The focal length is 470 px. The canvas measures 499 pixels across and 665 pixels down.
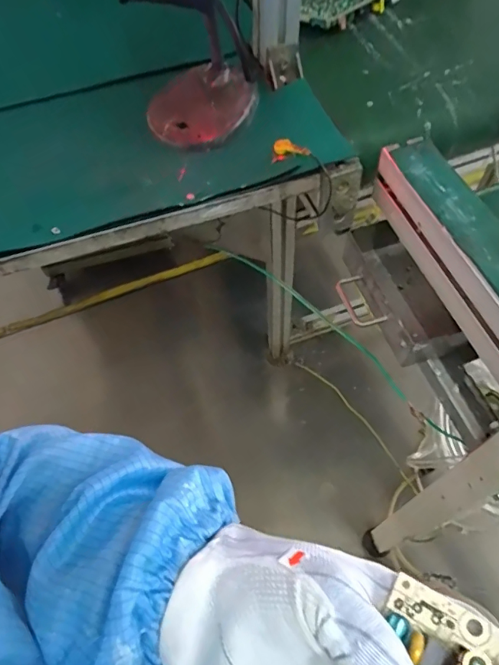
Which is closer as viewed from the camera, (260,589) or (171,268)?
(260,589)

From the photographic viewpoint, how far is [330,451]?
43.17 inches

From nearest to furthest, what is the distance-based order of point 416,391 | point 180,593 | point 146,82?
point 180,593, point 146,82, point 416,391

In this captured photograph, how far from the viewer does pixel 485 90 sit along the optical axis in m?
0.522

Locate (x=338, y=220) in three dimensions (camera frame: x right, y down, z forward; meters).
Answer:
(0.097, -0.121, 0.511)

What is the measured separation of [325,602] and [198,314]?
4.051 ft

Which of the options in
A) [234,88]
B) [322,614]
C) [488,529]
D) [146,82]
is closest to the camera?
[322,614]

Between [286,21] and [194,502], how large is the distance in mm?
495

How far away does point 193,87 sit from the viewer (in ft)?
1.660

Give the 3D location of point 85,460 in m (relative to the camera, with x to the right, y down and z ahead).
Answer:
(-0.103, 0.080, 0.294)

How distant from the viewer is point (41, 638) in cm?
22.1

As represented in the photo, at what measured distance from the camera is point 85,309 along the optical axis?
1316 millimetres

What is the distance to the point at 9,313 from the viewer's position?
1318 millimetres

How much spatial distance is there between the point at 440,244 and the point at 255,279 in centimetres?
98.5

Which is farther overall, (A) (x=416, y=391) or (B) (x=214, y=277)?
(B) (x=214, y=277)

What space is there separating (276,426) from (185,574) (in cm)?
93.7

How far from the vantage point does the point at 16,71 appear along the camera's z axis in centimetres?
79.2

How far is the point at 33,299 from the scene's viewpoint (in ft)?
4.281

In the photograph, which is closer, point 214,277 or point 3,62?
point 3,62

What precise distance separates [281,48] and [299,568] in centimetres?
51.9

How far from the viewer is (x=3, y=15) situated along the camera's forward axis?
61.9cm

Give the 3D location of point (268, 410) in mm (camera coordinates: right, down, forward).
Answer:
(45, 189, 1141)

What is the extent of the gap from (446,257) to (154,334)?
1.101 metres
